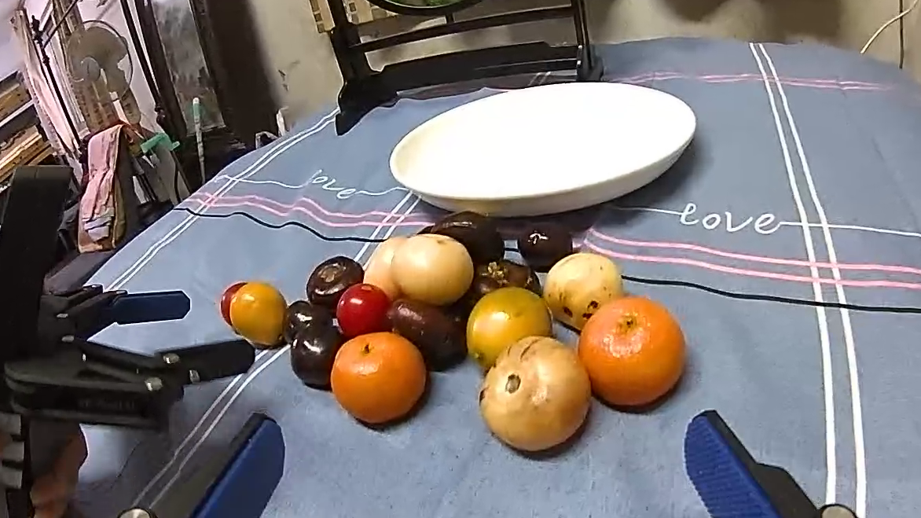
With the gripper camera view in mind, would the brownish speckled fruit near <535, 392> be narrower than 0.03 meters? Answer yes or no.
no
does moving the white oval plate near <541, 152> to the brownish speckled fruit near <535, 392> mean bringing it closer to the camera or farther from the camera?
closer
Which direction in the image, down or up, should the brownish speckled fruit near <535, 392> be moved toward the white oval plate near <541, 152>?
up
